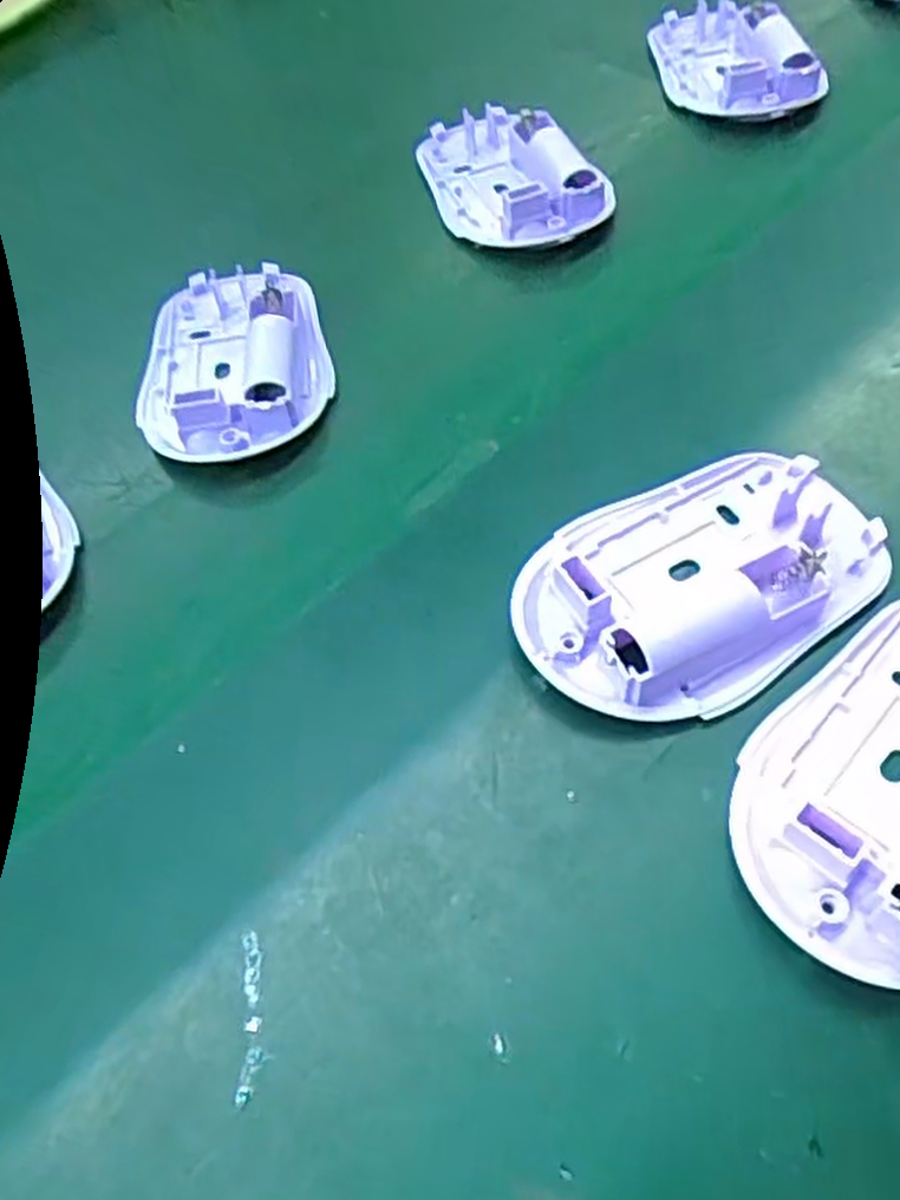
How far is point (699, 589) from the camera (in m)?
0.226
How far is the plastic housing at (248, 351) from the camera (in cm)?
30.5
